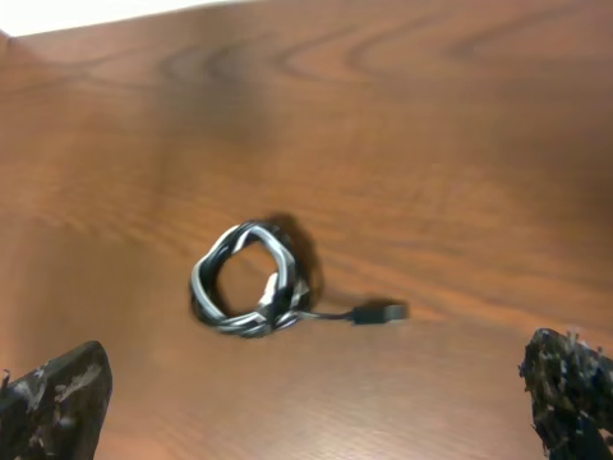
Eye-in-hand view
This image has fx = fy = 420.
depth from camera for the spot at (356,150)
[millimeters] around 394 millimetres
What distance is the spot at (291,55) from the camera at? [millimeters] around 472 millimetres
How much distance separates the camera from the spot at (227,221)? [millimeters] around 433 millimetres
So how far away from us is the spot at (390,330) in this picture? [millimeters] around 327 millimetres
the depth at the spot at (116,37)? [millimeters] around 656 millimetres
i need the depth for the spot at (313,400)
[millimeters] around 335 millimetres
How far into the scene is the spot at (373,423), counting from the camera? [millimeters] around 309 millimetres
